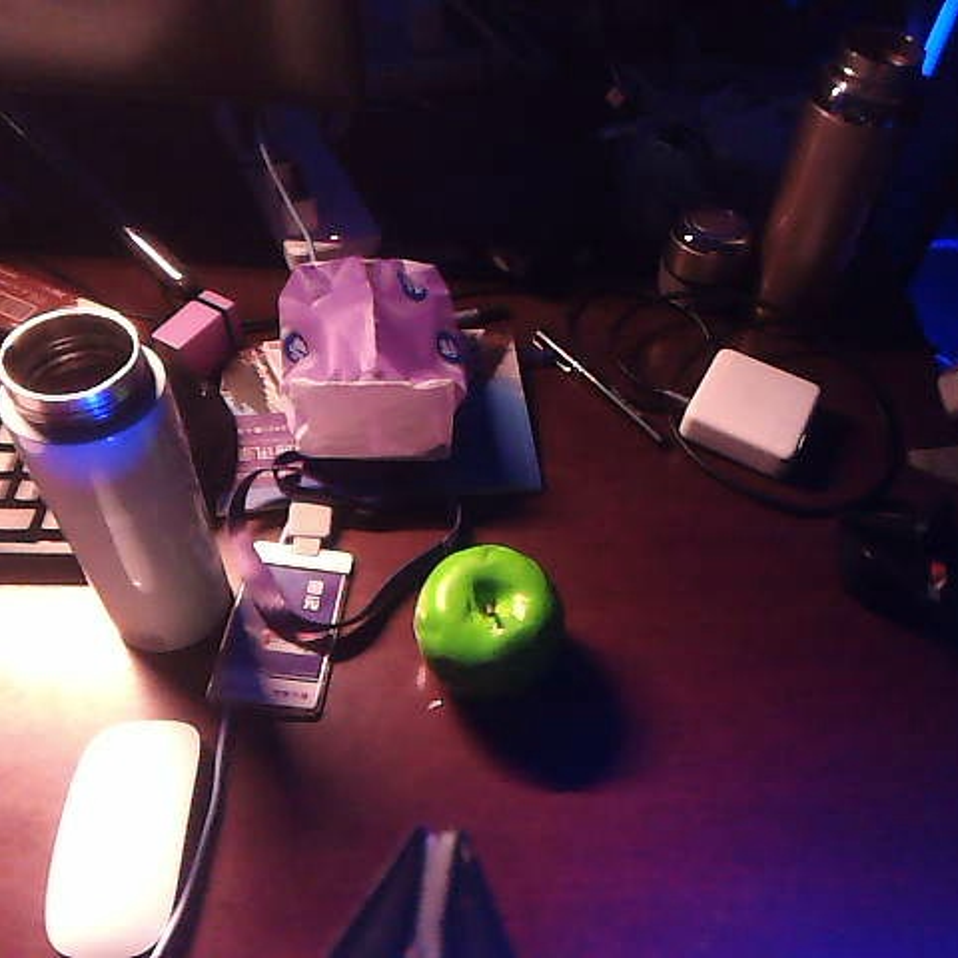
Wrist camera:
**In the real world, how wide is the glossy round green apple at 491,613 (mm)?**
about 76 mm

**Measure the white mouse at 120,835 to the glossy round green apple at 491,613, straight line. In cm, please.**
about 20.6 cm

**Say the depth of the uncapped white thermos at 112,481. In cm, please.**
about 39.7 cm

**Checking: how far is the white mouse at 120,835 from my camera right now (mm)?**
about 436 mm

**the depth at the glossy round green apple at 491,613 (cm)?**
about 47.2 cm

